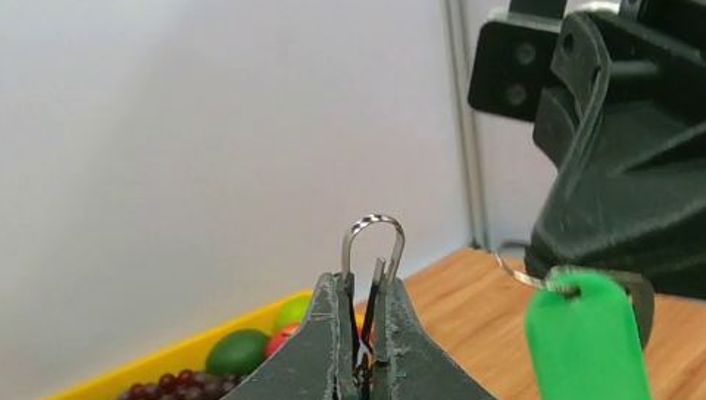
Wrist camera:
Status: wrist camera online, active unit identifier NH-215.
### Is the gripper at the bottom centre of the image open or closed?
The gripper appears to be closed around a metal loop.

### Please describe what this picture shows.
The picture shows a dark gripper holding a curved metal loop, with a bright green tag on a metal ring hanging from a black mechanism on the right and a yellow container of what appears to be fruit behind, on a wooden surface.

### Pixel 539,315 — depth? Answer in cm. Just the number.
12.7

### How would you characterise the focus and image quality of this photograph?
Somewhat soft and grainy, with a blurred background.

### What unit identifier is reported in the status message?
The reported unit identifier is NH-215.

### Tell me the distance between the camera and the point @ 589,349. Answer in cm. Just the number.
12.2

